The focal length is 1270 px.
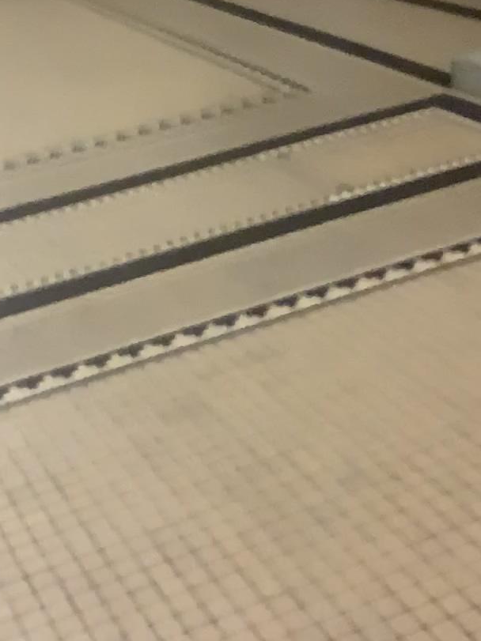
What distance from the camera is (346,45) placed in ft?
16.0

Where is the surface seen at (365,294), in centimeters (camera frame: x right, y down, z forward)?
(29, -6, 298)

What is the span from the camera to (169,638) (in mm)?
1985

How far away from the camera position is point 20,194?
3.84 meters

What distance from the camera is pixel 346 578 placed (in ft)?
6.82

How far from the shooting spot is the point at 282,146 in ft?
13.0

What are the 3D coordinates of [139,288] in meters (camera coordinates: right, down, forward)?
(-0.25, -0.08, 3.14)

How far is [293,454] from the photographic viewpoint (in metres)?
2.41

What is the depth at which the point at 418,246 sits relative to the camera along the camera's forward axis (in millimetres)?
3180

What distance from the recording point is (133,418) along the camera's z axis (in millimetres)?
2589

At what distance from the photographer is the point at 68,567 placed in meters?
2.17
